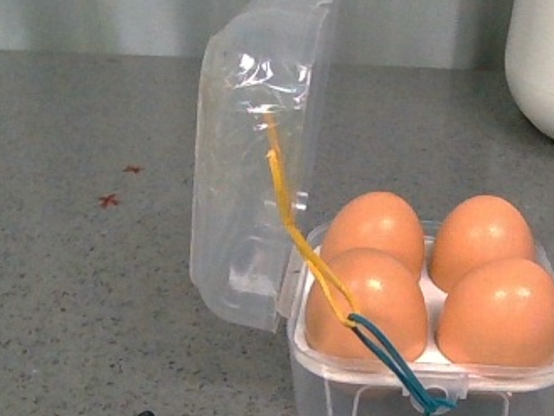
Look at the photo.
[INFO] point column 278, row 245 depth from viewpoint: 0.19 meters
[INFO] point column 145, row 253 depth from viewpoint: 0.35 meters
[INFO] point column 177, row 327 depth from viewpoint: 0.29 meters
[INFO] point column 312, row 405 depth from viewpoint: 0.22 meters
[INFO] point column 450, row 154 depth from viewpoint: 0.48 meters
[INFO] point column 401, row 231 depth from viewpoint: 0.25 meters
